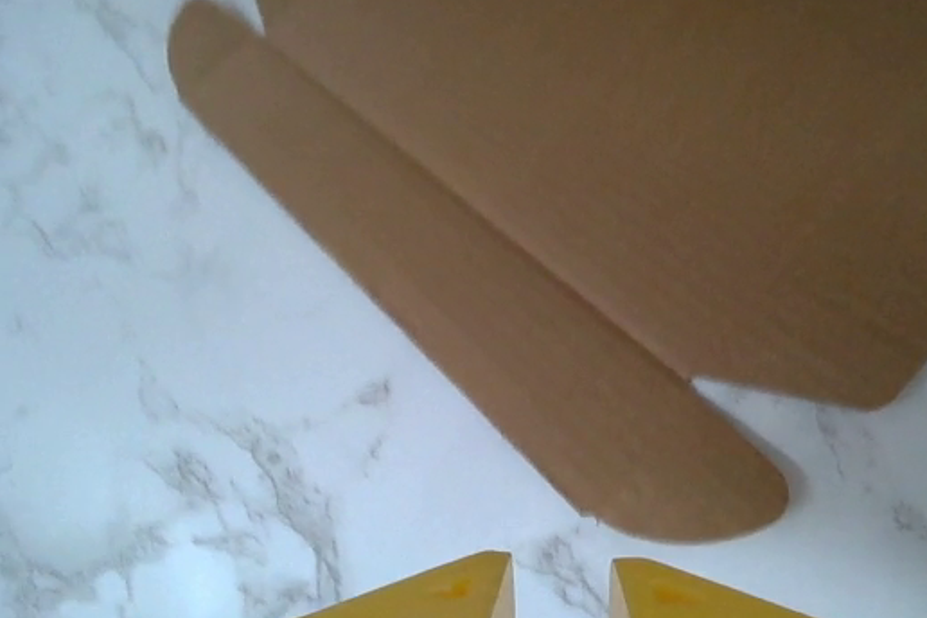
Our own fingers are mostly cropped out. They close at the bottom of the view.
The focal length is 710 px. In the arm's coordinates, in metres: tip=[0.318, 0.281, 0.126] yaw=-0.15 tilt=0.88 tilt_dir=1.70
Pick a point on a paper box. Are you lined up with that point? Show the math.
Paper box: at (703, 150)
Going straight down, the gripper lands at: (693, 605)
Error right in the image ≈ 0.014 m
Error up in the image ≈ 0.142 m
Image right, in the arm's axes = (cos(yaw), sin(yaw)) = (cos(-0.15), sin(-0.15)) = (0.989, -0.149)
Image up, in the arm's axes = (-sin(yaw), cos(yaw)) = (0.149, 0.989)
Move = error right * image right + error up * image up = 0.014 * (0.989, -0.149) + 0.142 * (0.149, 0.989) = (0.035, 0.138) m
Goal = tip + move = (0.318, 0.281) + (0.035, 0.138) = (0.353, 0.419) m
Length of the move = sqrt(0.035^2 + 0.138^2) = 0.142 m
Lined up (within 0.02 m)? 0.142 >= 0.02, so no
